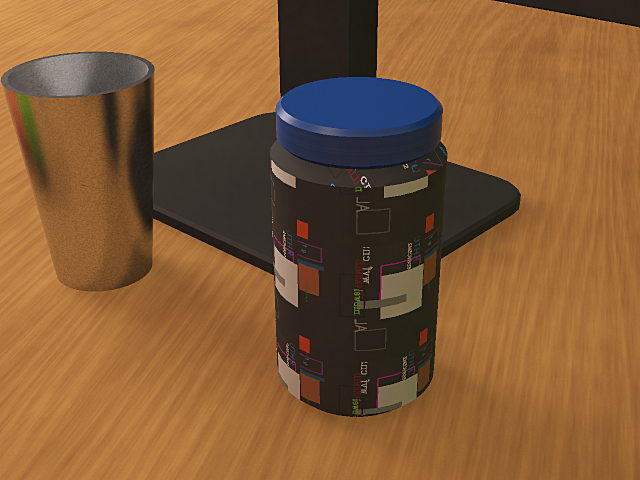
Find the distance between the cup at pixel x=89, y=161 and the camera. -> The camera is 42.9 centimetres from the cup at pixel x=89, y=161.
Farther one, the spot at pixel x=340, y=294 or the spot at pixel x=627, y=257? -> The spot at pixel x=627, y=257 is farther.
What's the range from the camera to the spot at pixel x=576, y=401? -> I'd say 38.8 centimetres.
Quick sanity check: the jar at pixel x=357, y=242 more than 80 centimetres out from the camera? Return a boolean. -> false
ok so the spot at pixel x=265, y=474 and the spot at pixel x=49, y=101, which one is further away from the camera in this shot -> The spot at pixel x=49, y=101 is further away.
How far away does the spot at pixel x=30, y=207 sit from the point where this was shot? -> About 55.8 centimetres from the camera.
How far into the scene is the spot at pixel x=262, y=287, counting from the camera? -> Somewhere near 47.3 centimetres.
